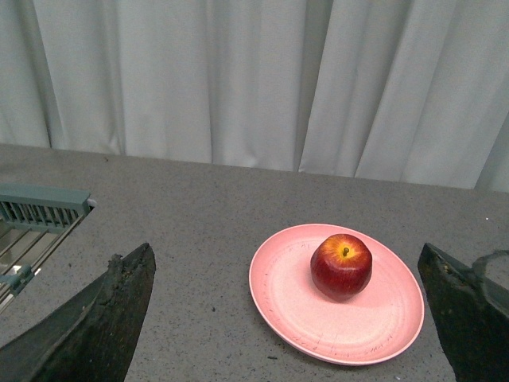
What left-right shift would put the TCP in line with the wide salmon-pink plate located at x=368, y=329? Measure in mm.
Right: 132 millimetres
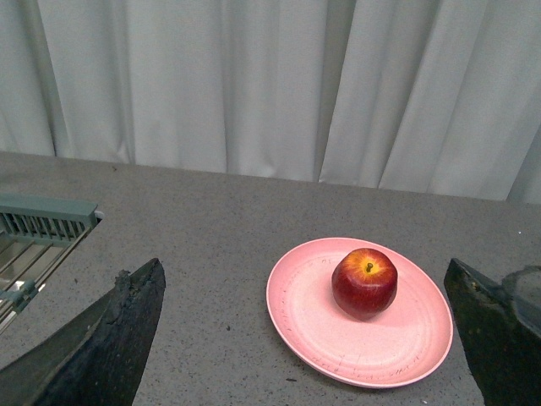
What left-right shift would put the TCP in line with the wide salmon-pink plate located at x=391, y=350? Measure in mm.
Right: 131 millimetres
